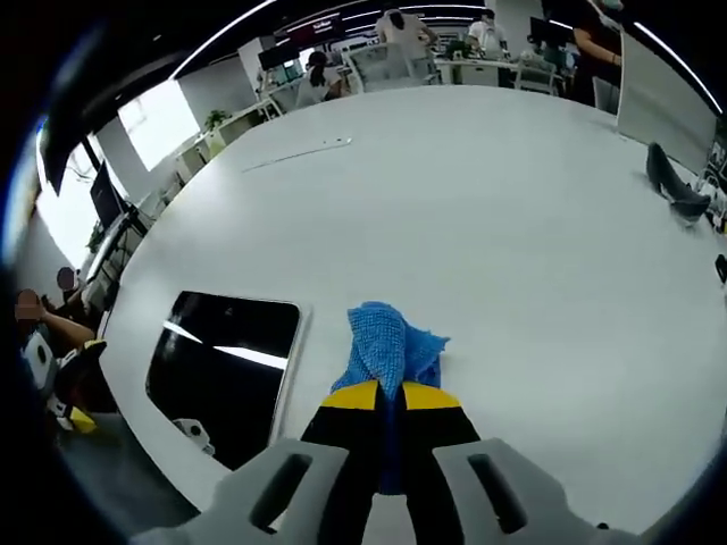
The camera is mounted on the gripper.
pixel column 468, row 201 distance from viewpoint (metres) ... 0.234
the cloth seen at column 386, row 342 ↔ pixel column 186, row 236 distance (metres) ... 0.469
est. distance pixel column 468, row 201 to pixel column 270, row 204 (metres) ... 0.274
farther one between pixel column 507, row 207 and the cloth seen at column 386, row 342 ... pixel column 507, row 207
